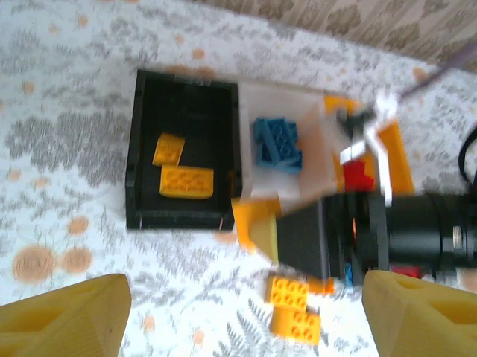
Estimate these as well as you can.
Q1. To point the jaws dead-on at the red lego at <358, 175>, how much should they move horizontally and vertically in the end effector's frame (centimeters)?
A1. right: 15.3 centimeters and down: 9.2 centimeters

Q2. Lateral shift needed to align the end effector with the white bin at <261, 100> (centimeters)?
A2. right: 2.4 centimeters

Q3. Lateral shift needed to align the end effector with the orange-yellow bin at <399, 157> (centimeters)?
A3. right: 21.8 centimeters

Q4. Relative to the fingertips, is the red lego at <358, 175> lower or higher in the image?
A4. higher

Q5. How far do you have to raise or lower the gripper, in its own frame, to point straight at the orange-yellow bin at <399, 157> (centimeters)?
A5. down: 7.7 centimeters

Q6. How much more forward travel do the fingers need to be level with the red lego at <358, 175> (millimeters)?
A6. ~281 millimeters

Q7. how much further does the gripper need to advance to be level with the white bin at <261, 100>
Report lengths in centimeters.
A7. ~32.0 centimeters

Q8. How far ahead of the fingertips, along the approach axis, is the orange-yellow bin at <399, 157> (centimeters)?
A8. ~30.7 centimeters

